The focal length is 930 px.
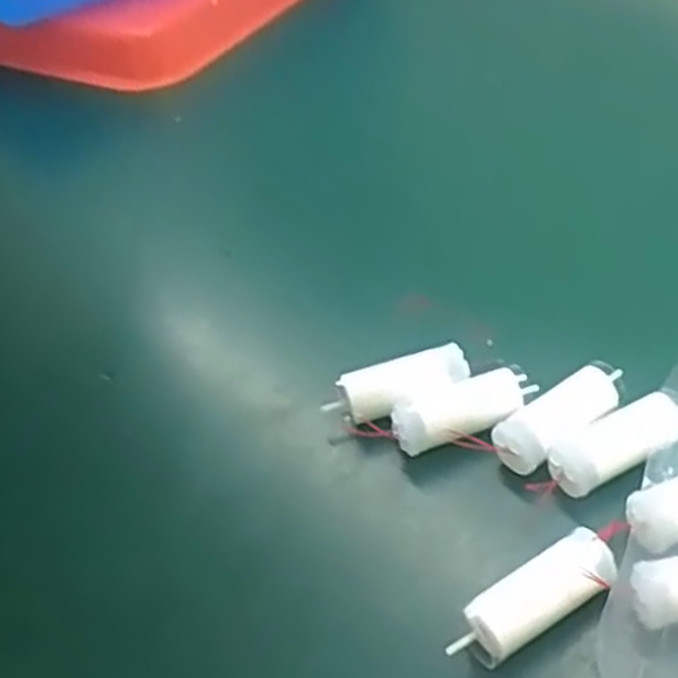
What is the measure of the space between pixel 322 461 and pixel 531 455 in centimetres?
8.7

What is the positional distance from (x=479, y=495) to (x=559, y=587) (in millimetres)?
69

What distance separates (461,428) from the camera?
34.6 centimetres

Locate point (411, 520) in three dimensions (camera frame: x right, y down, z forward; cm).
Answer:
(2.7, 6.6, 33.3)

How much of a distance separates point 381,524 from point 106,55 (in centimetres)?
42.3

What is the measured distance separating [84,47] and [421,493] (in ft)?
1.422

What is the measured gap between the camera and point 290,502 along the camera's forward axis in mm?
347

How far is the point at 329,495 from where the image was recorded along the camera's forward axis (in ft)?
1.146

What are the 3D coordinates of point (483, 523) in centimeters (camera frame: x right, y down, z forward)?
(5.2, 6.7, 32.9)

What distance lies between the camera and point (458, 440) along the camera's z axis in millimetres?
348

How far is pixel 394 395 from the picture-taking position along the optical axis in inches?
14.00

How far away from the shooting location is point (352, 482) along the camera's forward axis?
0.358m

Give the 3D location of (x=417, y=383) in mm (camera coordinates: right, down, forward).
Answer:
(31, 17, 356)

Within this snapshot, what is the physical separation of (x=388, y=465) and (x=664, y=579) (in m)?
0.130

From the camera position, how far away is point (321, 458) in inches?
14.83

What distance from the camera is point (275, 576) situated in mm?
326

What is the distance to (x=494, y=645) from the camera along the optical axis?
26.9 centimetres
